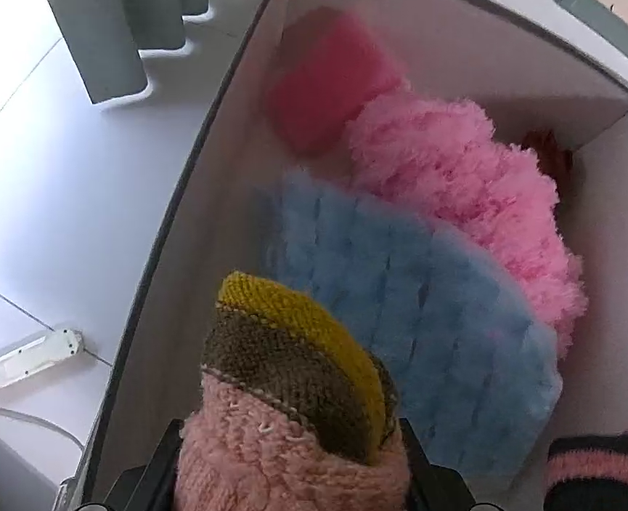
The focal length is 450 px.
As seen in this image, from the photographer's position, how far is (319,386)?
74 millimetres

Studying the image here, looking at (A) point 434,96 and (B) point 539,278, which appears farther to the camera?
(A) point 434,96

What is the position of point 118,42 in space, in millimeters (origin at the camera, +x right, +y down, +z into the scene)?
(-333, -387, 673)

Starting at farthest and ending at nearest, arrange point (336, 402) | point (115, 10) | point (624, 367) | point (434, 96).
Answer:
point (115, 10) > point (434, 96) > point (624, 367) > point (336, 402)

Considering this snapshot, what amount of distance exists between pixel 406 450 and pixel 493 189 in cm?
12.0

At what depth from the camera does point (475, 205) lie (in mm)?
172

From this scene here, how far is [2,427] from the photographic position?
60.7 centimetres

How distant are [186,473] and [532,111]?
247mm

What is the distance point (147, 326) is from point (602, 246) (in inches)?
8.45

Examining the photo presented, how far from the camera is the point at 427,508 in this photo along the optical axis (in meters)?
0.072

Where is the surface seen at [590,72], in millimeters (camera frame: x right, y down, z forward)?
(139, -97, 182)

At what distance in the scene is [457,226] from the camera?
173mm

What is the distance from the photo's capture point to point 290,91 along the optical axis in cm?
21.7

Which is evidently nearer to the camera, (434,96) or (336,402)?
(336,402)

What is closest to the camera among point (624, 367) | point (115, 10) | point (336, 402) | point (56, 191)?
point (336, 402)

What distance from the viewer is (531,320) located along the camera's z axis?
136mm

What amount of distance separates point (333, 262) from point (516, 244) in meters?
0.077

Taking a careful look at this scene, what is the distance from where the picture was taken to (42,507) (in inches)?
22.91

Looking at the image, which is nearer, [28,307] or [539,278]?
[539,278]

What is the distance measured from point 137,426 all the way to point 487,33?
226 millimetres

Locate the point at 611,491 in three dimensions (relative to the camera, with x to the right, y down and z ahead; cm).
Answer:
(7.9, 5.7, 8.5)

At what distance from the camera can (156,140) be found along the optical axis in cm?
81.0

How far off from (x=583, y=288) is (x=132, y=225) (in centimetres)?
72.4
